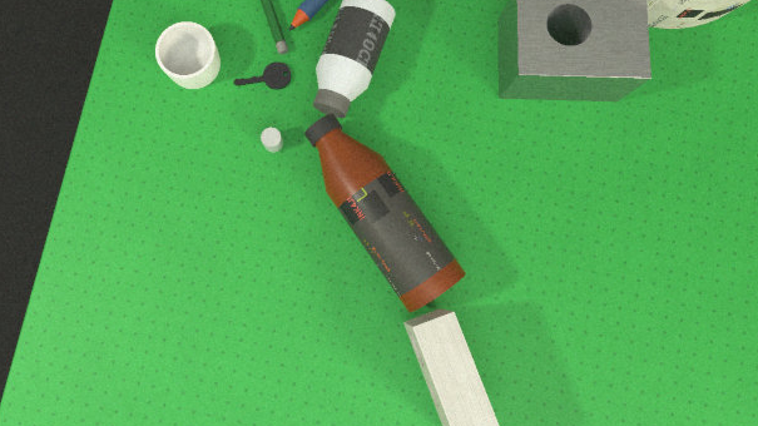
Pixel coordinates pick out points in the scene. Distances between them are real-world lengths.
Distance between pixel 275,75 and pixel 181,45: 3.6 inches
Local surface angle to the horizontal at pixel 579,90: 90 deg
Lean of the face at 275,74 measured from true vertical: 90 deg
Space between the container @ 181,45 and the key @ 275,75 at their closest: 0.7 inches
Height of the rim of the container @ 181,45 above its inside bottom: 1.2 inches
